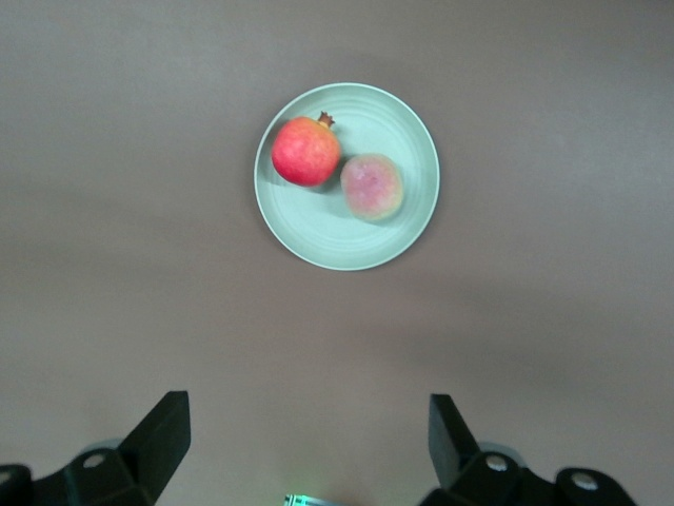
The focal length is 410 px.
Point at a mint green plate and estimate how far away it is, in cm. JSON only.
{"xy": [312, 221], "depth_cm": 52.7}
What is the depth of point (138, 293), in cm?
56.8
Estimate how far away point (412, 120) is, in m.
0.483
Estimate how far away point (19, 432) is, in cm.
62.8
